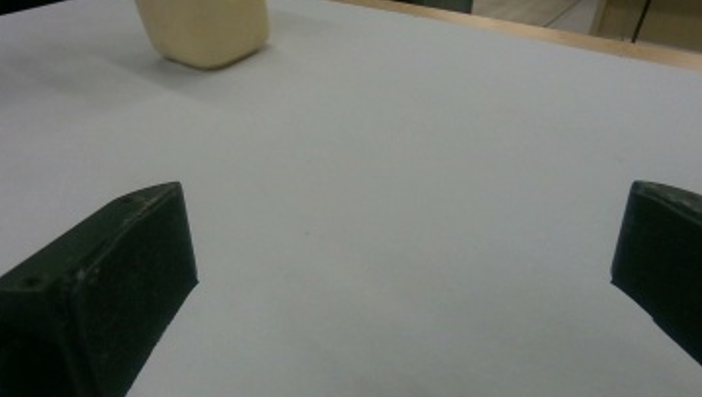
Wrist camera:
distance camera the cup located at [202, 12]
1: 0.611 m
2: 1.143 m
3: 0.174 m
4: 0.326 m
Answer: 4
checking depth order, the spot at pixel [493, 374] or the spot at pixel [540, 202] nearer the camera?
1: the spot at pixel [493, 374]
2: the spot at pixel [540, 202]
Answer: 1
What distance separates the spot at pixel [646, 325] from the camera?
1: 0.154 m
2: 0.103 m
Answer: 1
